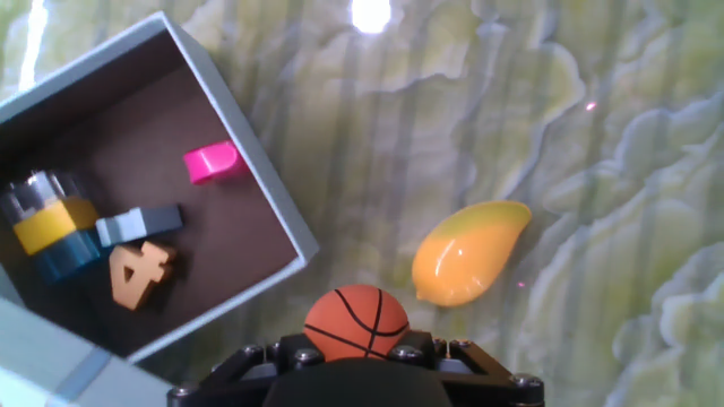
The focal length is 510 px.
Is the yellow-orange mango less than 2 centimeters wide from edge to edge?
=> No
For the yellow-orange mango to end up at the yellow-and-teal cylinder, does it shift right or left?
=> left
